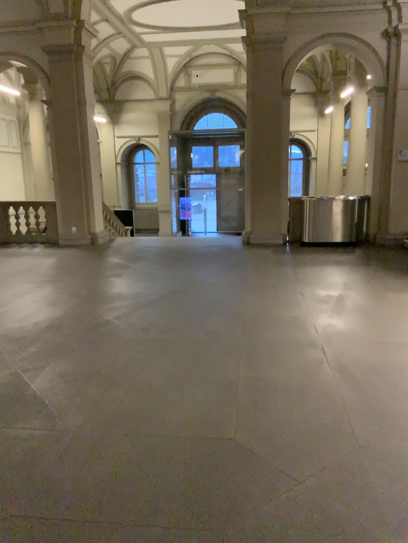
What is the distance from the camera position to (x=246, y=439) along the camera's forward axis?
2.70 meters

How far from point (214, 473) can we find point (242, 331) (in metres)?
2.23

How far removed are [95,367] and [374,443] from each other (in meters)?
2.20

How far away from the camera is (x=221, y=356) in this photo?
394cm

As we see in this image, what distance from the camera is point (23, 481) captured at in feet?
7.74

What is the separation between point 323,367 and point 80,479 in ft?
6.85

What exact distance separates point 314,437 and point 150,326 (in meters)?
2.39

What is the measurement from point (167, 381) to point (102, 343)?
3.43 ft

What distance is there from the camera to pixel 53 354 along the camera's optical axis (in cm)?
402

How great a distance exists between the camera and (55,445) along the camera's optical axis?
2666mm

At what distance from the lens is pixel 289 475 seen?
2369mm

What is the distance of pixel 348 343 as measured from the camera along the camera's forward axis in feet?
13.6

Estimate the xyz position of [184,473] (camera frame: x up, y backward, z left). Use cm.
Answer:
(-110, -240, 10)

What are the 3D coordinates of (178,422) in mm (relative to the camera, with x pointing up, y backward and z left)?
(-1003, -2900, 157)

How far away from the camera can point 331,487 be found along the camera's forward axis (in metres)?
2.27

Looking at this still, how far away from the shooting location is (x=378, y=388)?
3283 millimetres

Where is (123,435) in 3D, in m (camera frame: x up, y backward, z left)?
(-1.03, -2.77, 0.49)
